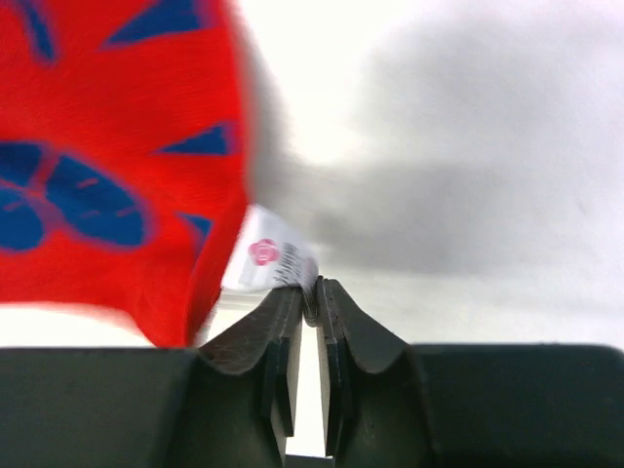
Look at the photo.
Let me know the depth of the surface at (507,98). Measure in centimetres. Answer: Roughly 14.0 cm from the viewpoint.
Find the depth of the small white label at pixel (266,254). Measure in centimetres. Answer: The depth is 14.6 cm.
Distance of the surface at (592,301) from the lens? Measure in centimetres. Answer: Looks like 17.2 cm.
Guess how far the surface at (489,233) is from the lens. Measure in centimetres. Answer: Roughly 16.3 cm from the viewpoint.
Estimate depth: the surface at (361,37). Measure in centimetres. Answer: About 13.6 cm.
